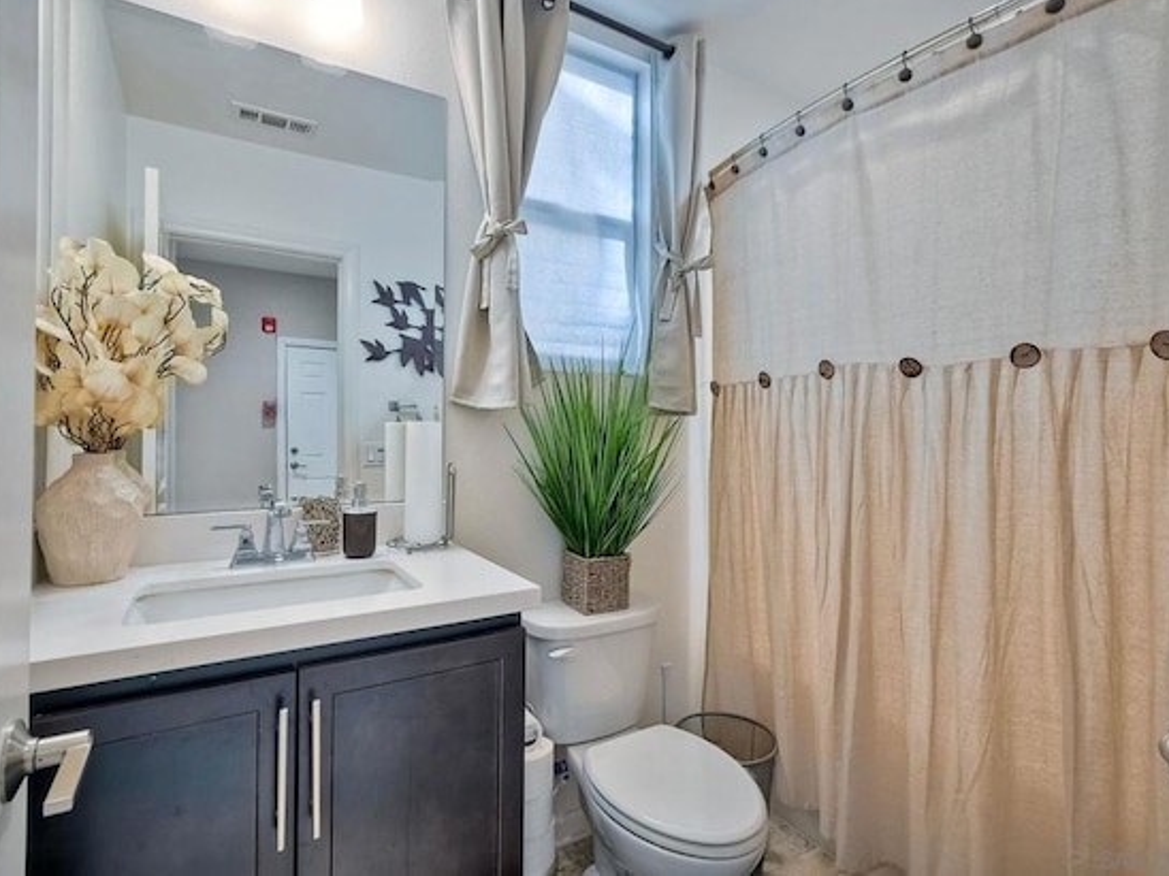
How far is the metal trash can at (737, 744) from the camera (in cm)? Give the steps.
Opposite edges: (677, 721), (770, 802)
True size ≈ 38.9 cm
Size in the image = √((770 - 677)² + (802 - 721)²) = 123 px
Focal length ≈ 600 px
Distance = focal length × true size / size in the image = 600 × 38.9 / 123 = 189.8 cm
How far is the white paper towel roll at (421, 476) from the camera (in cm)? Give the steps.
Opposite edges: (424, 421), (423, 545)
True size ≈ 31.1 cm
Size in the image = √((424 - 423)² + (545 - 421)²) = 124 px
Distance = focal length × true size / size in the image = 600 × 31.1 / 124 = 150.5 cm
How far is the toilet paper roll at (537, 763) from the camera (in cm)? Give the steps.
Opposite edges: (540, 736), (540, 798)
True size ≈ 14.2 cm
Size in the image = 798 - 736 = 62 px
Distance = focal length × true size / size in the image = 600 × 14.2 / 62 = 137.4 cm
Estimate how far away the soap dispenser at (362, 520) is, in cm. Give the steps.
Opposite edges: (360, 482), (359, 559)
True size ≈ 17.9 cm
Size in the image = √((360 - 359)² + (559 - 482)²) = 77 px
Distance = focal length × true size / size in the image = 600 × 17.9 / 77 = 139.5 cm
